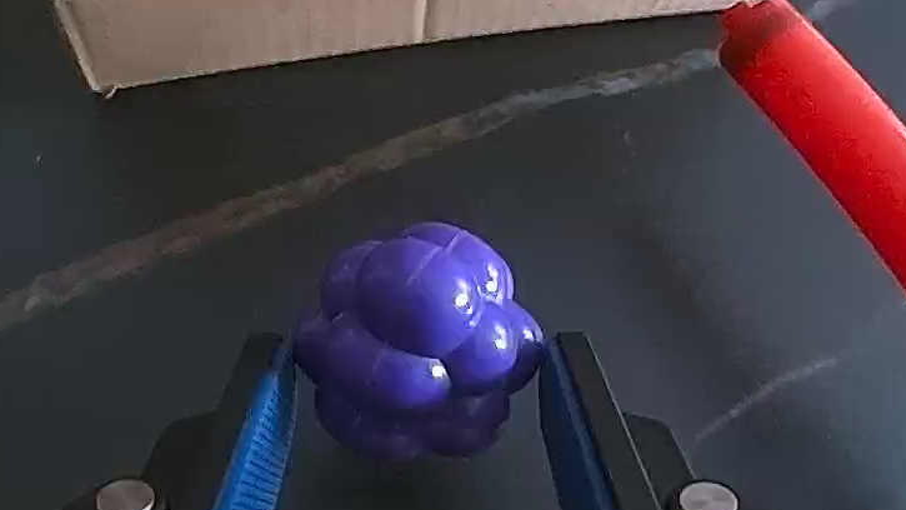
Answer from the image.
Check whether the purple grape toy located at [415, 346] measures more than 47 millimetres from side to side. nope
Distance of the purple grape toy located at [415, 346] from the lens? 104 millimetres
